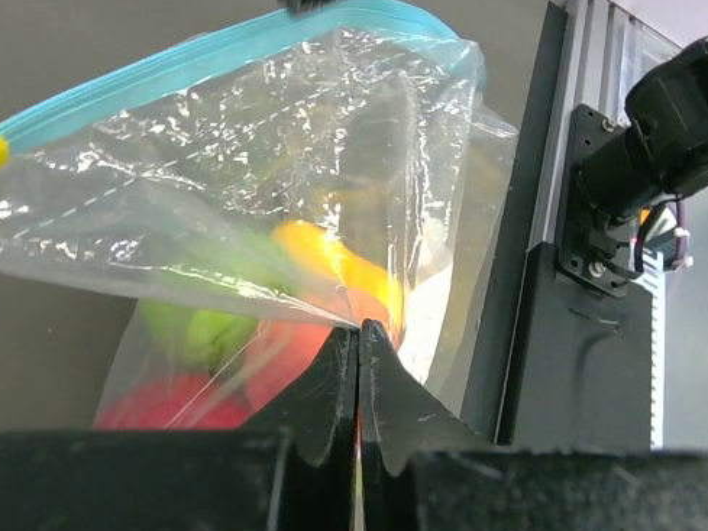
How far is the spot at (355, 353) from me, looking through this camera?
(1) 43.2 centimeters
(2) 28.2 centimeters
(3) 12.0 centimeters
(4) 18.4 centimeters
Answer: 3
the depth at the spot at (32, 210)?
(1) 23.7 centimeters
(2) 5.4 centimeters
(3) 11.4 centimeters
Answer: 3
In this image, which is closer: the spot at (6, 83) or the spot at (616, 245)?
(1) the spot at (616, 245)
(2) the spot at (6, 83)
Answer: 2
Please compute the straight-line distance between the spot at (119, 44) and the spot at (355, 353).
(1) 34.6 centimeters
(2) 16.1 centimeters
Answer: 1
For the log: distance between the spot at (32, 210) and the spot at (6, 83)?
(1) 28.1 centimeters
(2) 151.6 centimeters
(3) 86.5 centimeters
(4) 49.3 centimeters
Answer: 1
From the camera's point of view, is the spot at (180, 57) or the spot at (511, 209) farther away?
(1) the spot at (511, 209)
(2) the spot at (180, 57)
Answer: 1
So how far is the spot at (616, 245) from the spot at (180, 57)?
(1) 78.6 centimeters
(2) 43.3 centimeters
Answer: 2
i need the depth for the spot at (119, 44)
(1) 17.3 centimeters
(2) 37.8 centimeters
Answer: 2
